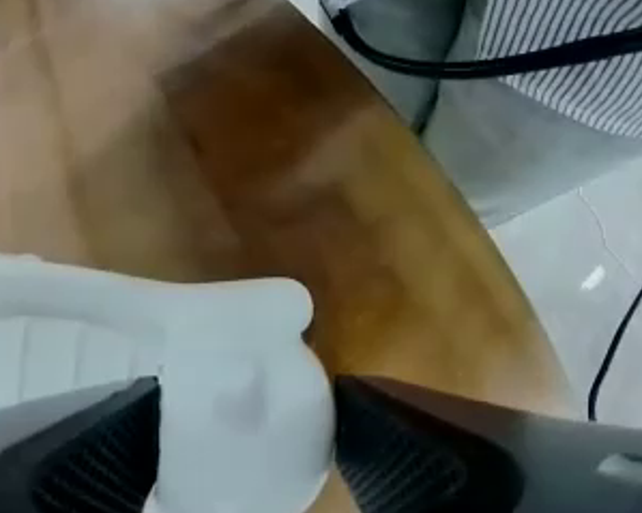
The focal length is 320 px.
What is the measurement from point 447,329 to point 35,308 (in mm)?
161

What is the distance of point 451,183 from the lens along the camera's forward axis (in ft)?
0.468

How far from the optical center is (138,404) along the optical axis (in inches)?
2.88

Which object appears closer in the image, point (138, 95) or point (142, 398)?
point (142, 398)

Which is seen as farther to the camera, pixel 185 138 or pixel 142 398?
pixel 185 138

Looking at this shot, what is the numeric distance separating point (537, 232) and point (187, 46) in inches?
39.77

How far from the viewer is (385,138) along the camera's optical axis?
0.474ft

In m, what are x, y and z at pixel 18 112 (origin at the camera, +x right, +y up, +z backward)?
(-0.191, 0.092, -0.138)

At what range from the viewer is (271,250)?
132mm

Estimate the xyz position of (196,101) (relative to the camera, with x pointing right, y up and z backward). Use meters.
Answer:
(-0.061, 0.079, -0.144)

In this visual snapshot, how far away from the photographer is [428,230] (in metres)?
0.138

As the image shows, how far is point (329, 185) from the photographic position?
5.47 inches

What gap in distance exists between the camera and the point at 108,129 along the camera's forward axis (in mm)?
139

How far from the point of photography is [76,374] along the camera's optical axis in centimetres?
8.4

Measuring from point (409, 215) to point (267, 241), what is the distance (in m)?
0.061

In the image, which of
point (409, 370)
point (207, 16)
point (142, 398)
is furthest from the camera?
point (207, 16)

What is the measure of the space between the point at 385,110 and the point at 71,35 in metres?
0.218

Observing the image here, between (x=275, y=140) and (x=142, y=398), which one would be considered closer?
(x=142, y=398)

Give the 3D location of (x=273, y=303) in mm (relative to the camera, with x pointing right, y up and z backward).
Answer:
(-16, -17, -113)

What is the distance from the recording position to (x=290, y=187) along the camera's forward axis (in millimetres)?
138

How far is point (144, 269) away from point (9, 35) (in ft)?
0.848

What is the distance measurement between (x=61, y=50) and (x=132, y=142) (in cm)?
11.5

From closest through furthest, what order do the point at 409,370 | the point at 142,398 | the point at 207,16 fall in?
the point at 142,398
the point at 409,370
the point at 207,16
